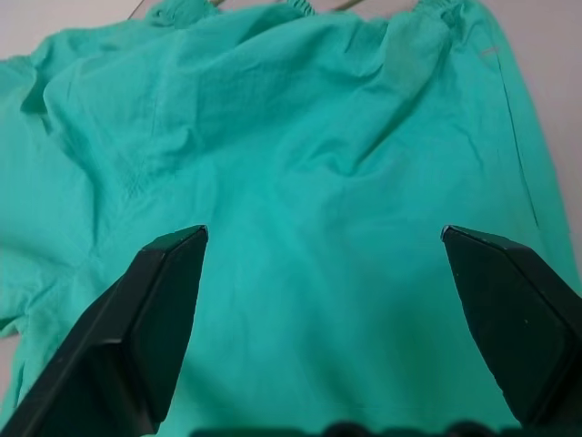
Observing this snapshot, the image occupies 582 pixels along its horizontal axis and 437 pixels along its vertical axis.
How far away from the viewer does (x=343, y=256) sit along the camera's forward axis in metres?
0.17

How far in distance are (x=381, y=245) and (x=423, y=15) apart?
14.2cm

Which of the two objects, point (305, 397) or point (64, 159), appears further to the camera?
point (64, 159)

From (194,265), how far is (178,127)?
143 millimetres

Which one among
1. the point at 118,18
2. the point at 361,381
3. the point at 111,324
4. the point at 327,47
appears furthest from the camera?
the point at 118,18

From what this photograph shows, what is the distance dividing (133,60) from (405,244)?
204mm

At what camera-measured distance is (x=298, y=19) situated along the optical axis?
0.21 metres

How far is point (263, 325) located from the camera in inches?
6.39

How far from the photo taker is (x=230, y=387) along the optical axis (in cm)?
15.3

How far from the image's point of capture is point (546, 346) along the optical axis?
64 mm

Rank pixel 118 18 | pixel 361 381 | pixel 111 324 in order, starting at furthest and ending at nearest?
1. pixel 118 18
2. pixel 361 381
3. pixel 111 324

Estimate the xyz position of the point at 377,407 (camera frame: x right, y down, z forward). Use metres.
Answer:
(0.034, 0.073, 0.140)

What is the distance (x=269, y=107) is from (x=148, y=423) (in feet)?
0.57

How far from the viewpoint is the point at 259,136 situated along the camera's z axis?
0.684ft

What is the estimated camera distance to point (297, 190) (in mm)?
186

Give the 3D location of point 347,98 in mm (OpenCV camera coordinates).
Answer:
(32, -69, 201)

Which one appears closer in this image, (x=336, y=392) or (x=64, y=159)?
(x=336, y=392)

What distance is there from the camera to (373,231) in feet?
0.56

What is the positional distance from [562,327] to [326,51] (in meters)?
0.18

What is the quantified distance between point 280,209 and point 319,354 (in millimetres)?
73

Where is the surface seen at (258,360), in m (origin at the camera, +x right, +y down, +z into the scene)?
(-0.014, 0.061, 0.157)

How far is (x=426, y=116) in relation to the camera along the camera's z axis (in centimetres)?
19.1

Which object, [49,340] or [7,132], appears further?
[7,132]
